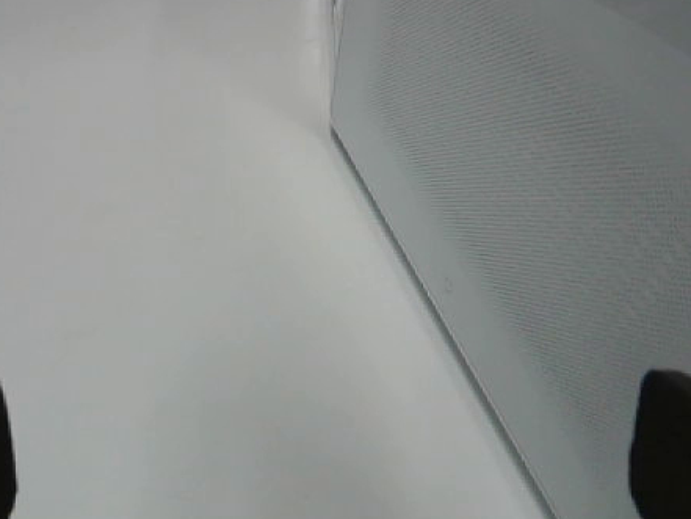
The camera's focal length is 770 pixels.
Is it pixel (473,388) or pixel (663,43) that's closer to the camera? pixel (663,43)
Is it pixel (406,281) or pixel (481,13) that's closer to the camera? pixel (481,13)
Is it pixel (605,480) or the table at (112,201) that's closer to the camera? pixel (605,480)
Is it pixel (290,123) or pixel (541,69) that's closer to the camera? pixel (541,69)
